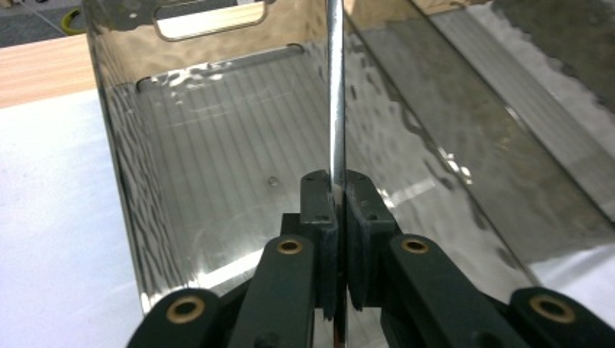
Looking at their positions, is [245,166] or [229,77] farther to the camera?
[229,77]

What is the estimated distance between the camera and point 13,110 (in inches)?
9.34

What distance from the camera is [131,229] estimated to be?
0.127 metres

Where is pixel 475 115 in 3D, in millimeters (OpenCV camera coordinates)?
(109, -39, 203)

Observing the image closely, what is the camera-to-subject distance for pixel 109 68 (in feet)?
0.610

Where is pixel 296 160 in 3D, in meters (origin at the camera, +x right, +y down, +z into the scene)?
(-0.008, -0.011, 0.237)

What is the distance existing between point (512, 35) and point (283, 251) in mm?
355

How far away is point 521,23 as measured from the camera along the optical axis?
0.985 feet

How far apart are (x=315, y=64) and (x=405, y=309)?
24.7 centimetres

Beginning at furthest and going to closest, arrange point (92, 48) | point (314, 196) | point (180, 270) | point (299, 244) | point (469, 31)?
1. point (469, 31)
2. point (180, 270)
3. point (92, 48)
4. point (314, 196)
5. point (299, 244)

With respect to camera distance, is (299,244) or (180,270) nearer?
(299,244)

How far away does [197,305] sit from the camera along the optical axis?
5.8 centimetres

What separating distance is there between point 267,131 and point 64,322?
173 millimetres

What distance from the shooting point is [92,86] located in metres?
0.258

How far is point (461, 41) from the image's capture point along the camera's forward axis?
1.052 feet

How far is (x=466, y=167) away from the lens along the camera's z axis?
226 millimetres

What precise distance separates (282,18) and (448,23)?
0.187 meters
